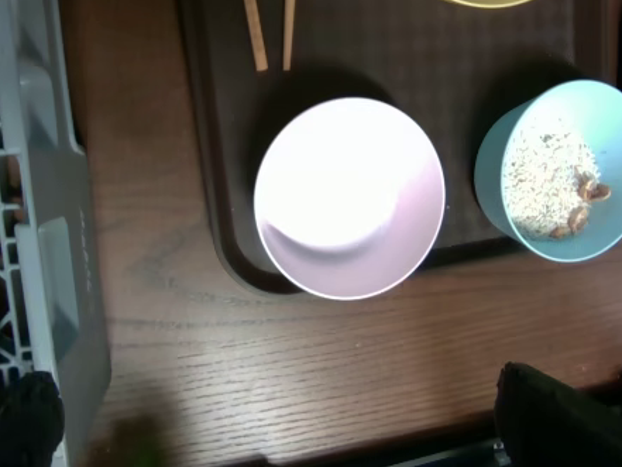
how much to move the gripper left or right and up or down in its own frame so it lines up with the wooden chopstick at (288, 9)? Right 1.2cm / up 7.1cm.
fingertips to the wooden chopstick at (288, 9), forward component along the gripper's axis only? Around 25.6cm.
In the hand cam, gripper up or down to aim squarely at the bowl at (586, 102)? Up.
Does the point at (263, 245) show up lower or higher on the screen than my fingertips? Higher.
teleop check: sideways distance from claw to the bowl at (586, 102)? Right 21.8cm.
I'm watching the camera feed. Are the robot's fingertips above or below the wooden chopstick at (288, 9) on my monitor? Below.
